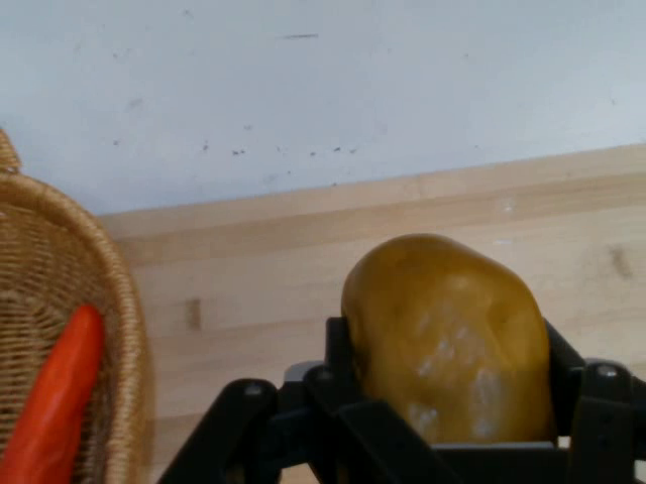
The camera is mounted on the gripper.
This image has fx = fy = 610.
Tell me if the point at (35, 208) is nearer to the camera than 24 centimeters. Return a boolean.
false
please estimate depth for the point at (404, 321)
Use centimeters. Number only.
14.9
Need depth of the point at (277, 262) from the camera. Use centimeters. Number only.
37.3
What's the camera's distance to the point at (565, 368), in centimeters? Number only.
14.4
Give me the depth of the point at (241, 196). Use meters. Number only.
0.423
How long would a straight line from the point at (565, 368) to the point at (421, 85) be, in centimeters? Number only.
34.5
